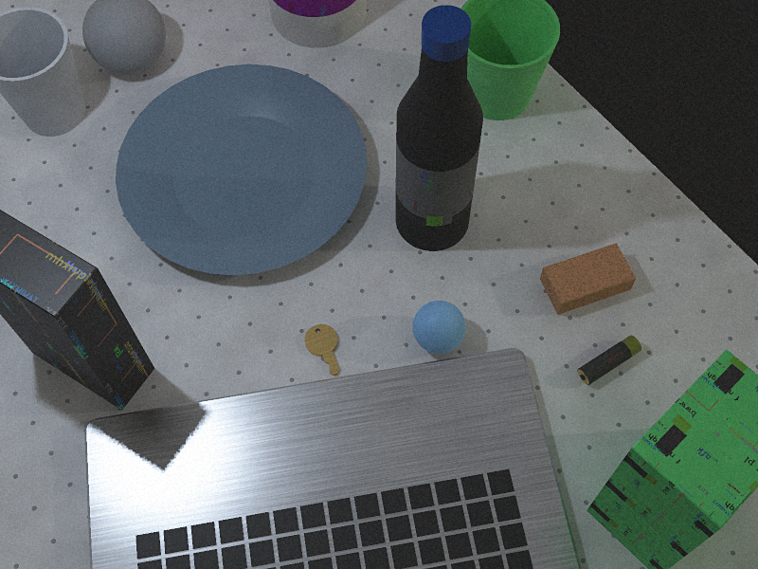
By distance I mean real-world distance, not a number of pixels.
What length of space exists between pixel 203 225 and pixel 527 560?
362 millimetres

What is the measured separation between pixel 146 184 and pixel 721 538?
51.5cm

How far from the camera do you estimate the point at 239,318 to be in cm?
76.3

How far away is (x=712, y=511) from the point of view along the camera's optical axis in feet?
1.787

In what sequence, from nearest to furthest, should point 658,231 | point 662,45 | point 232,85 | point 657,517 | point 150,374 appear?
point 657,517
point 150,374
point 658,231
point 232,85
point 662,45

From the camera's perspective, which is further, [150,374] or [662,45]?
[662,45]

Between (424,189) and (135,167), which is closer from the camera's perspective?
(424,189)

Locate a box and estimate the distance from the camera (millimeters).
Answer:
(586, 278), 752 millimeters

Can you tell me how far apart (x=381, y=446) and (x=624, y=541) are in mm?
180

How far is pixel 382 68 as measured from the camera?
87.2cm

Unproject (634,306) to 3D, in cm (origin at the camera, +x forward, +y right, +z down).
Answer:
(76.4, 19.8, 1.7)

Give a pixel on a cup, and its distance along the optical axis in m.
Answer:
(509,45), 0.845 m

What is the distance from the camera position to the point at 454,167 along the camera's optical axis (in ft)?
2.243

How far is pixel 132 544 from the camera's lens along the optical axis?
673 mm

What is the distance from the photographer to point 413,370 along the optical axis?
2.391 ft

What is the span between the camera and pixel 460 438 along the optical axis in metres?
0.705

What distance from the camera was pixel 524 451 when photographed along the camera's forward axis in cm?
70.0

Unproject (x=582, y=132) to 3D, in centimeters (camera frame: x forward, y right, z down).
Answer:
(83.8, 17.3, -13.0)

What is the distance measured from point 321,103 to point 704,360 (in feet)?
1.228
